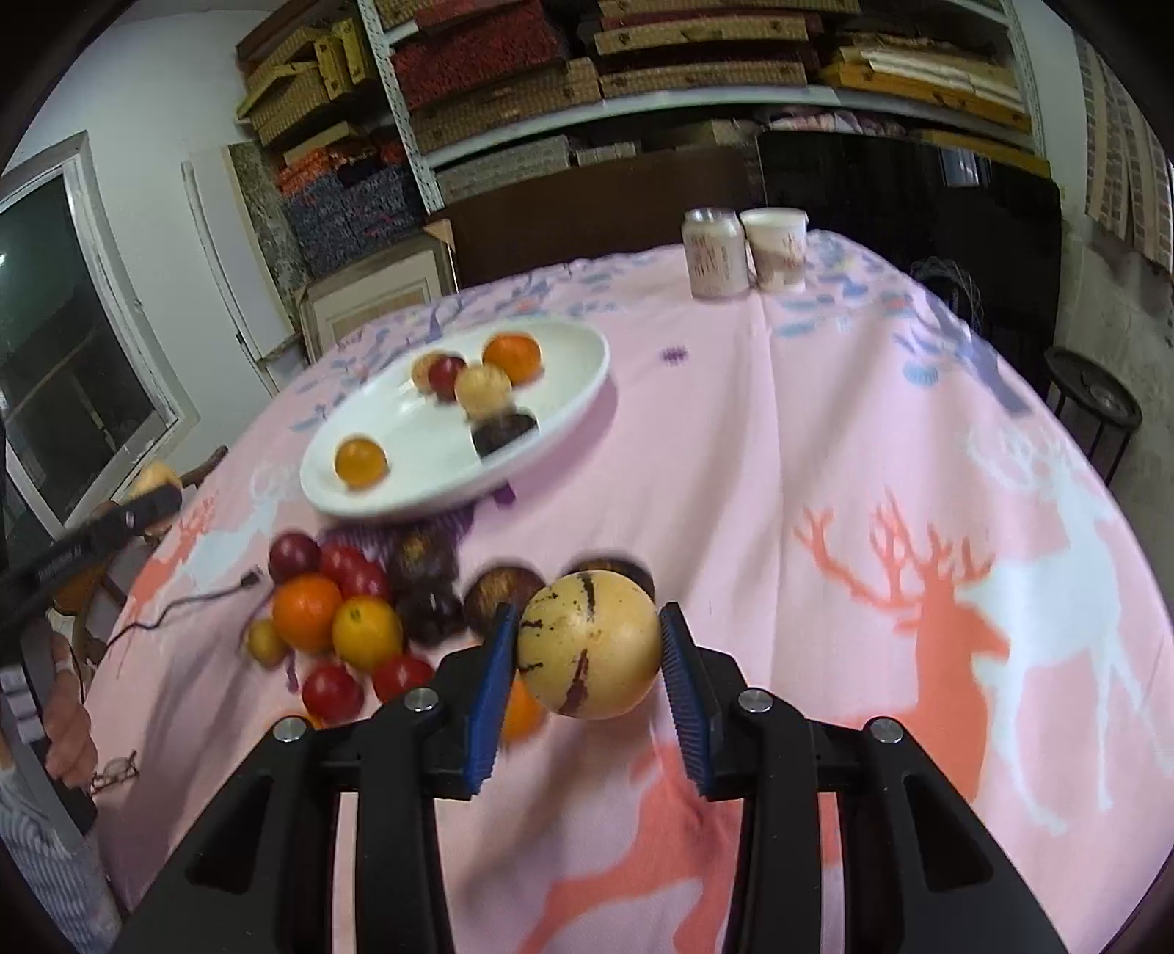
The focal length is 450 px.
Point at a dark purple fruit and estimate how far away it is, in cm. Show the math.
Position in the image: (511, 584)
Opposite edges: (468, 626), (527, 567)
Span in pixels = sqrt((527 - 468)^2 + (626 - 567)^2) = 83 px
True span: about 3.8 cm
Depth = focal length * true span / span in pixels = 450 * 3.8 / 83 = 20.6 cm
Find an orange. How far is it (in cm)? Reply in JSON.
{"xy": [307, 604], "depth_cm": 19.6}
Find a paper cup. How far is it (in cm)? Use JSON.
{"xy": [776, 233], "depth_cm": 36.2}
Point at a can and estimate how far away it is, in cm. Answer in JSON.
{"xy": [711, 233], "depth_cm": 37.4}
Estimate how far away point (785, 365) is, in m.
0.30
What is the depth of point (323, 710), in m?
0.17
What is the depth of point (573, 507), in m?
0.25
